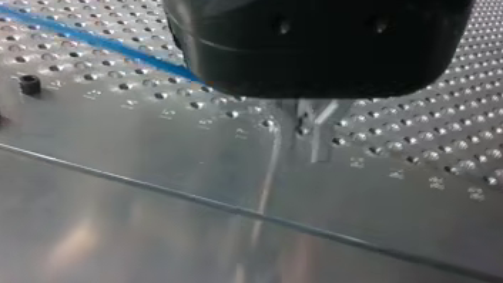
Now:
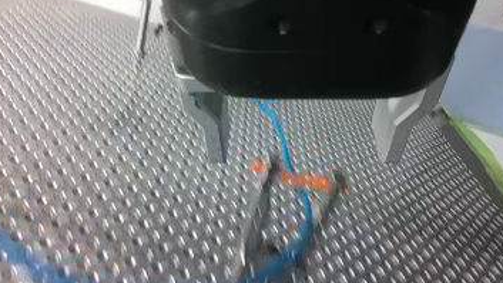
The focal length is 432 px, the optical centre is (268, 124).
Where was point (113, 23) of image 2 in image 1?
out of view
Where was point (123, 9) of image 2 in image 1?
out of view
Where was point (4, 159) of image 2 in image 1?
out of view
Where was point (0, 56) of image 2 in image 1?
out of view
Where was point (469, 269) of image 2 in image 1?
out of view
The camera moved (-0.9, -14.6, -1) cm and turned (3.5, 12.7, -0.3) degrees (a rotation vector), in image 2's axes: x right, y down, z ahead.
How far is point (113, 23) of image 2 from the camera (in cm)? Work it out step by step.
Match in image 1: out of view, so can't triangulate
Estimated depth ≈ 72.0 cm
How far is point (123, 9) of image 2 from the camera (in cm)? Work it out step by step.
Match in image 1: out of view, so can't triangulate
Estimated depth ≈ 80.6 cm
